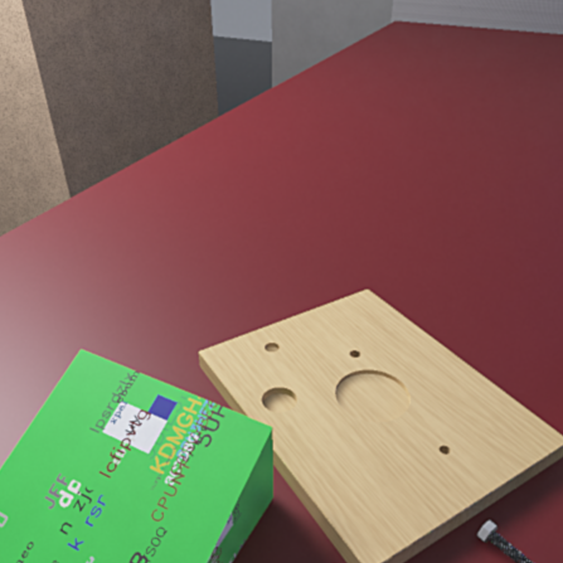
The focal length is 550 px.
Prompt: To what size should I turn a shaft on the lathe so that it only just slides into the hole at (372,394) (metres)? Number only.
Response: 0.045

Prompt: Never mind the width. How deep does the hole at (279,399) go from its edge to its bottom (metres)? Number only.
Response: 0.006

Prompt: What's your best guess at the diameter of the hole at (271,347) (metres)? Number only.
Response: 0.010

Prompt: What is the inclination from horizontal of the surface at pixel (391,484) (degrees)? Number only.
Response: 0

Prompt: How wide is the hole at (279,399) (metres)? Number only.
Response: 0.021

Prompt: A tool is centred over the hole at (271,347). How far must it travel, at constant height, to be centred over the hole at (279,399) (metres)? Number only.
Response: 0.049

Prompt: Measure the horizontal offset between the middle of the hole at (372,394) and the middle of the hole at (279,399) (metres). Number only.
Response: 0.056

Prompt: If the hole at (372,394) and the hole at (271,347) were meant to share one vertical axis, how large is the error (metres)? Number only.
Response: 0.075

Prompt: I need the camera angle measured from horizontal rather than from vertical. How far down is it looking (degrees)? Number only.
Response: 33

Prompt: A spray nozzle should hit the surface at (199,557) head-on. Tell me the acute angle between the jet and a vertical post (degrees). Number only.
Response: 26

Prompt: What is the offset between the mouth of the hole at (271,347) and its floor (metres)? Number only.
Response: 0.004

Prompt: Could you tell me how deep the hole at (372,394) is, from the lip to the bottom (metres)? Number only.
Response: 0.004

